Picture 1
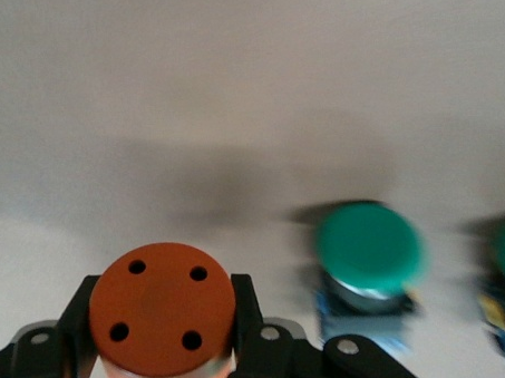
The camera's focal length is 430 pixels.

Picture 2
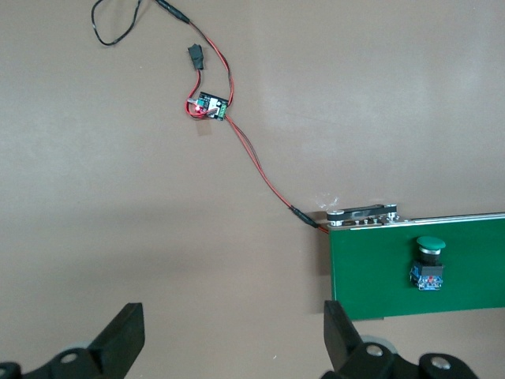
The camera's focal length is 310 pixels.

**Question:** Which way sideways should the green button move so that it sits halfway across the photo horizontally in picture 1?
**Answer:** left

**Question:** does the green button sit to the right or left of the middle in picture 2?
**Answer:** right

